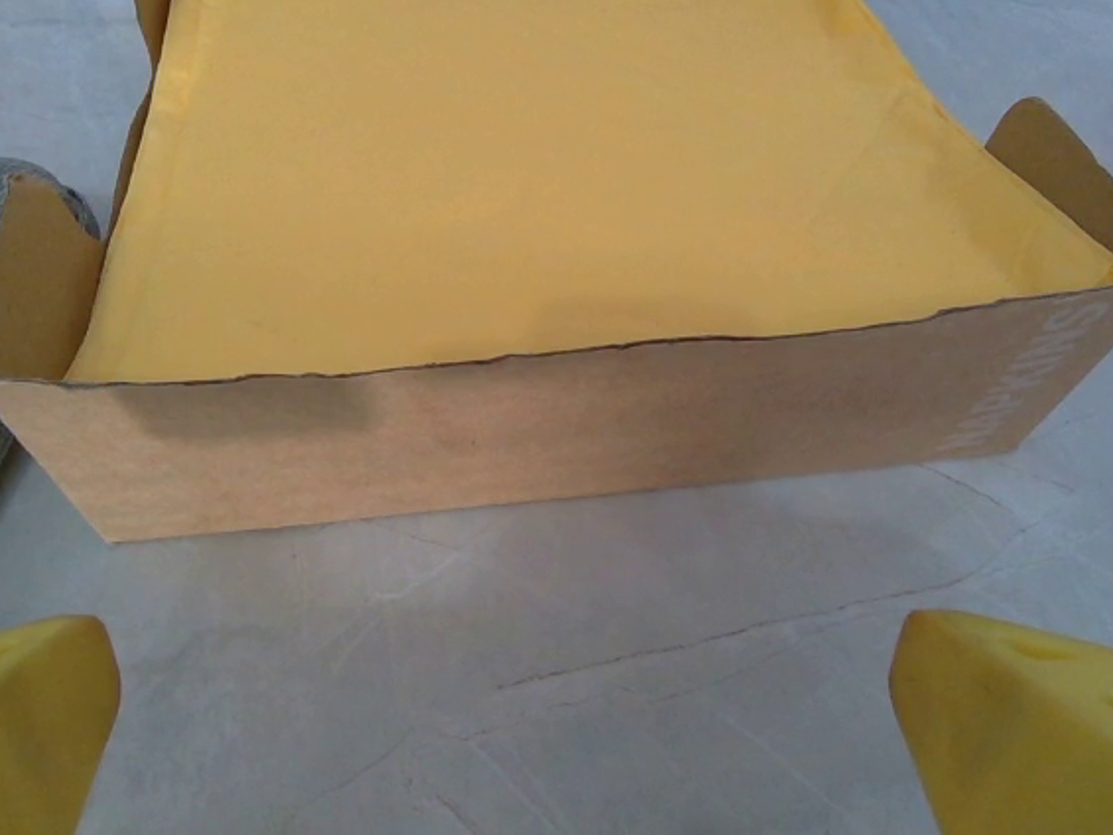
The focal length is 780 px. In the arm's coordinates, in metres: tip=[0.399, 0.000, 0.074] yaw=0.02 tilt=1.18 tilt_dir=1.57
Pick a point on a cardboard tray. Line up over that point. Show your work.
Cardboard tray: pixel (251, 451)
Where the gripper would land: (489, 777)
Error right in the picture ~ -0.041 m
Error up in the picture ~ 0.043 m
Picture right, in the arm's axes = (cos(yaw), sin(yaw)) = (cos(0.02), sin(0.02)) = (1.000, 0.020)
Picture up, in the arm's axes = (-sin(yaw), cos(yaw)) = (-0.020, 1.000)
Move = error right * picture right + error up * picture up = -0.041 * (1.000, 0.020) + 0.043 * (-0.020, 1.000) = (-0.042, 0.042) m
Target = tip + move = (0.399, 0.000) + (-0.042, 0.042) = (0.357, 0.042) m
Length of the move = sqrt((-0.042)**2 + 0.042**2) = 0.059 m
Lined up already (within 0.02 m)? 0.059 >= 0.02, so no
